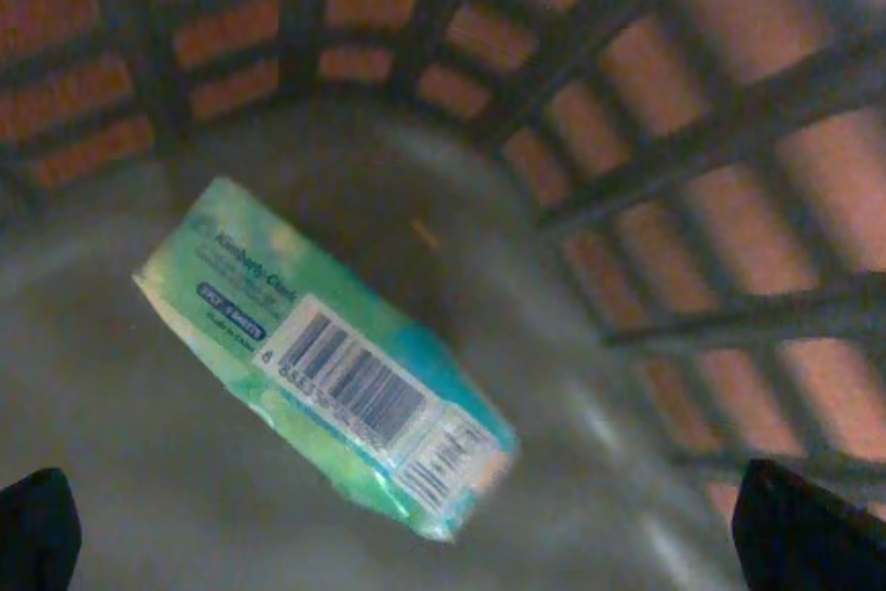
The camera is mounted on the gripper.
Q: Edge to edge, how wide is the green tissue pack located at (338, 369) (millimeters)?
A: 32 mm.
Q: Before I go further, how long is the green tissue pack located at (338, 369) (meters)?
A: 0.076 m.
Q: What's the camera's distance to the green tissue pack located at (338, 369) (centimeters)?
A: 12.4 cm.
